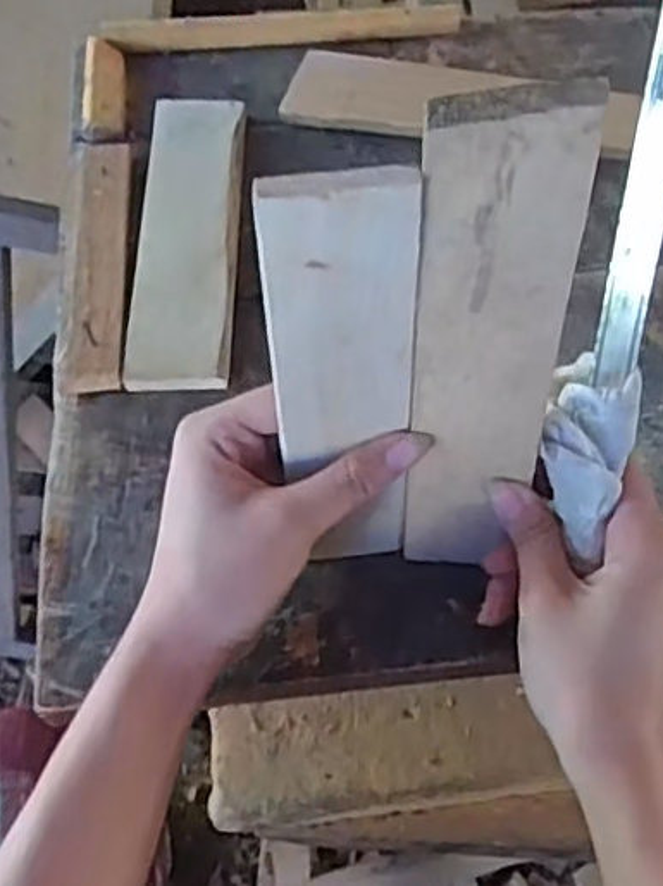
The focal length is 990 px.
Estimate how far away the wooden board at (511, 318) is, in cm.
34.5
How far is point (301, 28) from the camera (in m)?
0.602
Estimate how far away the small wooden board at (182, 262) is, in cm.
52.0
